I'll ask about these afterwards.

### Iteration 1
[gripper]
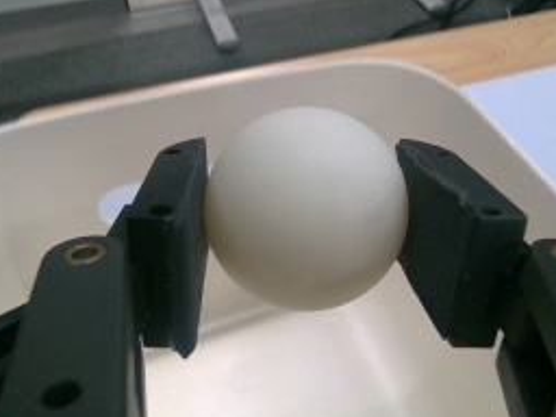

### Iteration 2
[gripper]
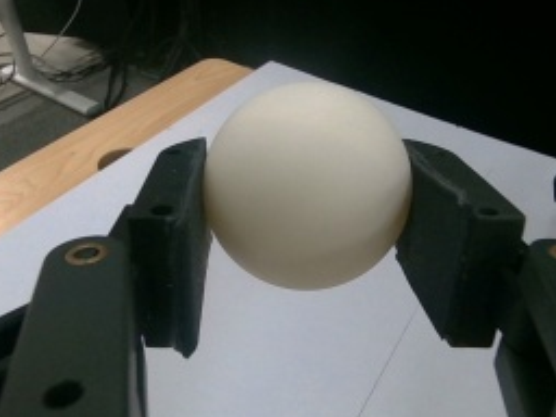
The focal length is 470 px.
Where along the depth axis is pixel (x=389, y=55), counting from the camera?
122.2 cm
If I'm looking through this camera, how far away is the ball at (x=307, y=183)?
9.0 cm
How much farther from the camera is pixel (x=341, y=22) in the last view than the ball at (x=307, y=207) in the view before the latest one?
121.0 cm
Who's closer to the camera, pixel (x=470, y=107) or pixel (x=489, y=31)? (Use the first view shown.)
pixel (x=470, y=107)
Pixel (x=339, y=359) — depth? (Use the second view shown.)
30.5 cm
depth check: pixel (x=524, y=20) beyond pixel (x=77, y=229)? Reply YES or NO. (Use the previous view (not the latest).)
YES
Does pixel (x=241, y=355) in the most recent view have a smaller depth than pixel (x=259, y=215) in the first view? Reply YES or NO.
NO
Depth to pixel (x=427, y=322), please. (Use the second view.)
33.2 cm
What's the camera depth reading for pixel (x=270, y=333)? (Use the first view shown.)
25.4 cm
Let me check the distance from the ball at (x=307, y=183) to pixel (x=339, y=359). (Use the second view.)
24.1 cm
